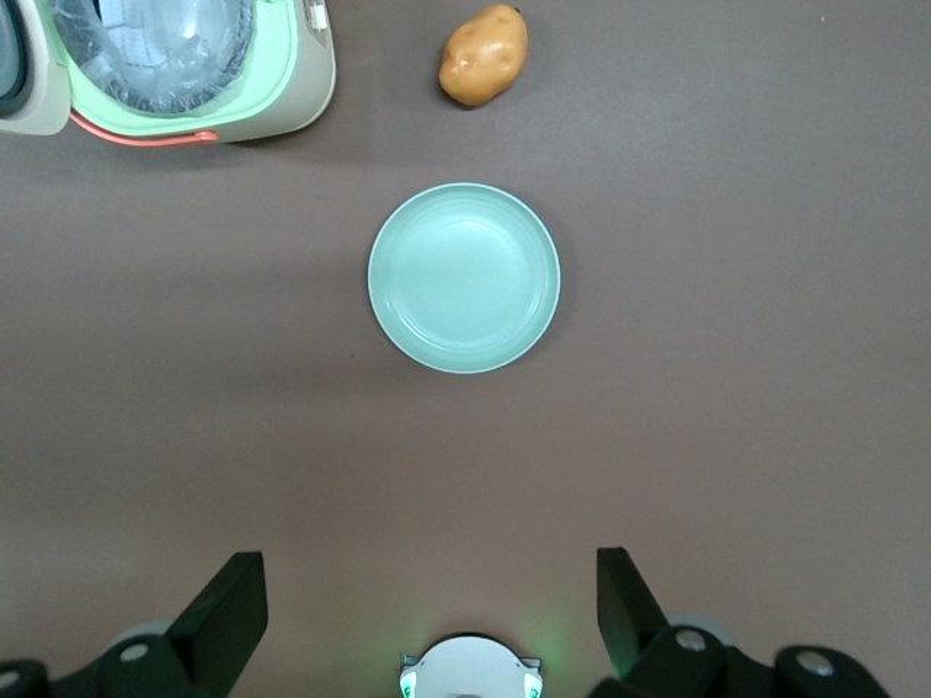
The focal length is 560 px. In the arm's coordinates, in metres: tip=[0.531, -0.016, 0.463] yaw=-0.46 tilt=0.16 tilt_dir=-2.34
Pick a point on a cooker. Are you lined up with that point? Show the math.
Cooker: pixel (191, 74)
Spot straight below the gripper: (484, 279)
Gap right in the image: about -0.199 m
Gap up in the image: about 0.177 m
Image right, in the arm's axes = (cos(yaw), sin(yaw)) = (cos(-0.46), sin(-0.46)) = (0.896, -0.444)
Image up, in the arm's axes = (-sin(yaw), cos(yaw)) = (0.444, 0.896)
Move = gap right * image right + gap up * image up = -0.199 * (0.896, -0.444) + 0.177 * (0.444, 0.896) = (-0.100, 0.247) m
Target = tip + move = (0.531, -0.016) + (-0.100, 0.247) = (0.431, 0.231) m
Distance to move = sqrt((-0.100)^2 + 0.247^2) = 0.266 m
Lined up (within 0.02 m)? 0.266 >= 0.02, so no
